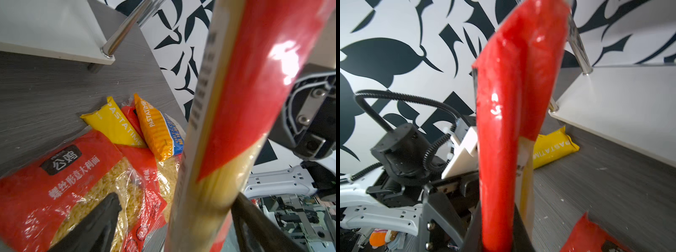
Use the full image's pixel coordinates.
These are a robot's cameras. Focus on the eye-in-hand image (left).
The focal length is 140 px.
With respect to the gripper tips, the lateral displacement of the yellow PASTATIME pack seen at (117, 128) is 12.7 cm left.
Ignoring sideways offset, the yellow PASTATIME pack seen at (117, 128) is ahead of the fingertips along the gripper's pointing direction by 22.3 cm.
